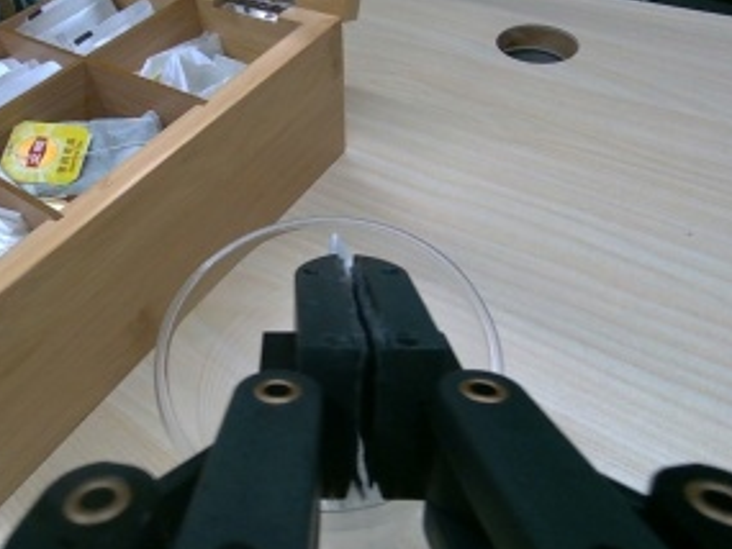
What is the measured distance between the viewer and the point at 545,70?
349 mm

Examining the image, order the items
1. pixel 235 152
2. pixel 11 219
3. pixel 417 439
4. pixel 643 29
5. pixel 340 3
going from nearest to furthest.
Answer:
1. pixel 417 439
2. pixel 11 219
3. pixel 235 152
4. pixel 340 3
5. pixel 643 29

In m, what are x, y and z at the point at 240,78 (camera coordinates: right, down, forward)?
(-0.050, -0.077, 0.213)

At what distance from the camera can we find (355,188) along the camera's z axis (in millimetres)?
282

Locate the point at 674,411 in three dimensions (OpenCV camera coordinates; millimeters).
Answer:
(105, 47, 207)

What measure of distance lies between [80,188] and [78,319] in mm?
56

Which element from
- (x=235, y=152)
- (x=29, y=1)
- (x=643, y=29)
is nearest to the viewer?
(x=235, y=152)

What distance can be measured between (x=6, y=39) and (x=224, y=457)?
0.915 ft

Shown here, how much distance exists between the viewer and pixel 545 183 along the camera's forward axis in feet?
0.934

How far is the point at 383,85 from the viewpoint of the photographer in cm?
34.2

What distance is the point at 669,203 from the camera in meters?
0.274

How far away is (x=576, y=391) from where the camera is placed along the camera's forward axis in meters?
0.212

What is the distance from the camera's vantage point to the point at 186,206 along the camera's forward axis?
0.662ft

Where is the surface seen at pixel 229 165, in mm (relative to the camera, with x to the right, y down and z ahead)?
(-54, -43, 215)

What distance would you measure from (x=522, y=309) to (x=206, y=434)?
0.438 ft

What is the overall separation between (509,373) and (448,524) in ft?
0.491

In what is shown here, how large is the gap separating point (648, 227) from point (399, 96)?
152 millimetres

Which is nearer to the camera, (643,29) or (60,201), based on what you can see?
(60,201)

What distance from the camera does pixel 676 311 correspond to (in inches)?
9.26

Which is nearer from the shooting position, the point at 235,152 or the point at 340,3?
the point at 235,152

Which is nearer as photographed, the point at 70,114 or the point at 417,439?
the point at 417,439

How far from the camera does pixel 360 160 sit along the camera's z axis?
0.296 m

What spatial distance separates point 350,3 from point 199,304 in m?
0.148
